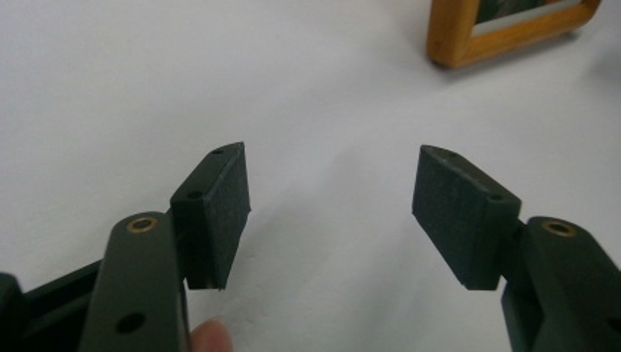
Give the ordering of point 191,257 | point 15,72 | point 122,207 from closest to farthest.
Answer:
point 191,257
point 122,207
point 15,72

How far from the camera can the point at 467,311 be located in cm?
12.1

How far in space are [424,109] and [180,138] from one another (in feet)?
0.401

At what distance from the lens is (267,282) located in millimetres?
117

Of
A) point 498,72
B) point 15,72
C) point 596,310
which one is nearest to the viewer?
point 596,310

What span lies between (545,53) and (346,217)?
18.2cm

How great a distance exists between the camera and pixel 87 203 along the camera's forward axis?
0.123 metres

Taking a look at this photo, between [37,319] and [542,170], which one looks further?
[542,170]

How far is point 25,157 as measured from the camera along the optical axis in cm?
12.8

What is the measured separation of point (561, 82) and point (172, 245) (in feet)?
0.762

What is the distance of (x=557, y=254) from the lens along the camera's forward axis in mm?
63

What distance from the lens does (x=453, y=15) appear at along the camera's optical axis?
0.156 meters

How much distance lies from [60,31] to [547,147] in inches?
10.20

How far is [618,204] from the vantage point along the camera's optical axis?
154mm

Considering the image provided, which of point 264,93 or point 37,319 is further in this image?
point 264,93

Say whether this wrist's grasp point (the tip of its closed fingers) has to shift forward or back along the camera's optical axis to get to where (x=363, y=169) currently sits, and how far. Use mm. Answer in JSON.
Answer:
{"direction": "forward", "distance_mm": 38}

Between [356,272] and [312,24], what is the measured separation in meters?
0.144

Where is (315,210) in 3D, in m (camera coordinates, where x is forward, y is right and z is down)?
(0.133, 0.002, 0.014)

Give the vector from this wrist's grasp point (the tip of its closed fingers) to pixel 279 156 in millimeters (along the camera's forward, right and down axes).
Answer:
(36, -19, -4)

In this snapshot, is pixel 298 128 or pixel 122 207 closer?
pixel 122 207

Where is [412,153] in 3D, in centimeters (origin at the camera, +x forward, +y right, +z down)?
(15.3, 4.9, -1.1)

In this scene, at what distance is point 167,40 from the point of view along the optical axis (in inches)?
6.60

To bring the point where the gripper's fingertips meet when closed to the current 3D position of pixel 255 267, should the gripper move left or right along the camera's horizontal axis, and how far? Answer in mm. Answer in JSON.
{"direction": "left", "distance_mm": 25}

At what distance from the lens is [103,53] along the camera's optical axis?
6.24 inches

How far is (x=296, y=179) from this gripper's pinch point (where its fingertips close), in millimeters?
33

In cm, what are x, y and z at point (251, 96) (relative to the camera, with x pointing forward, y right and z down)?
(15.7, -2.9, -4.0)

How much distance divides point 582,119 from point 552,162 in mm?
43
